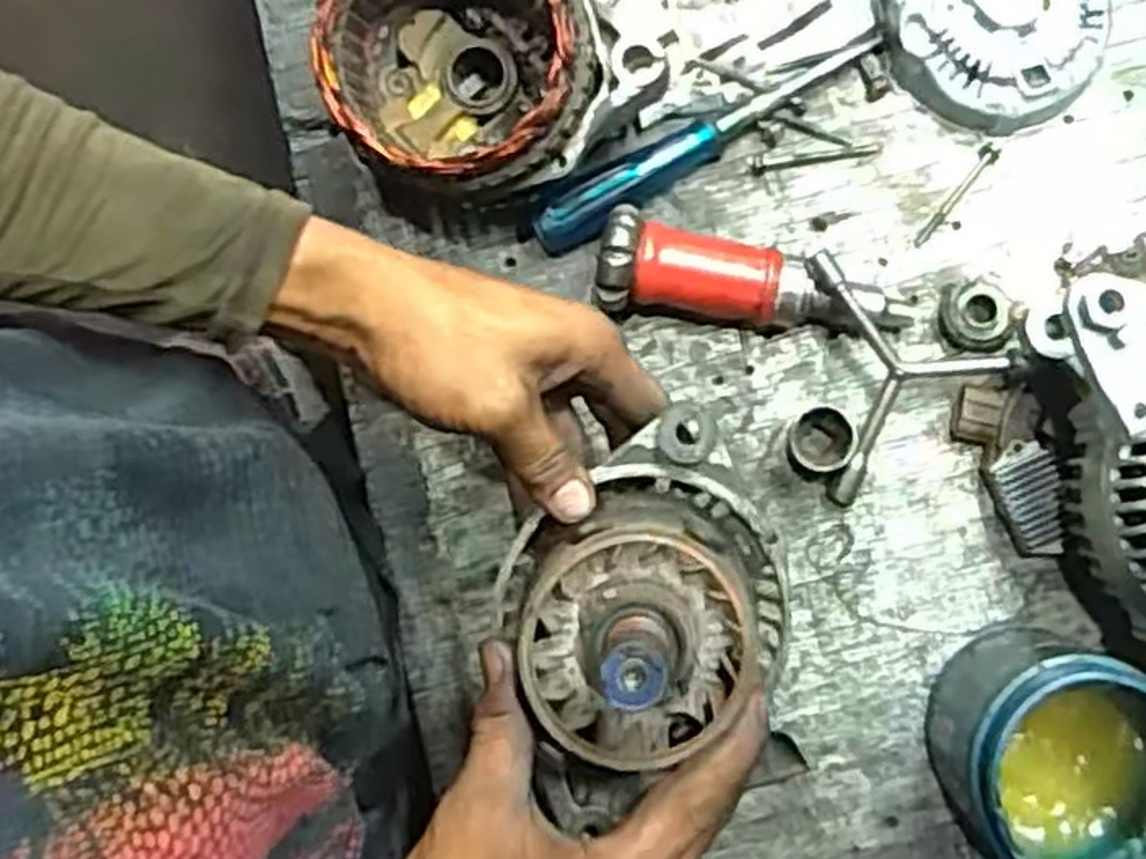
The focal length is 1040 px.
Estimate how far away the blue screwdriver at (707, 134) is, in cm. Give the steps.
Edges: (537, 240), (878, 35)
Real size parallel to the image plane ≈ 20.3 cm
Size in pixels = √((878 − 537)² + (240 − 35)²) = 398 px
Distance = focal length × real size ÷ size in pixels = 1040 × 20.3 ÷ 398 = 53.0 cm
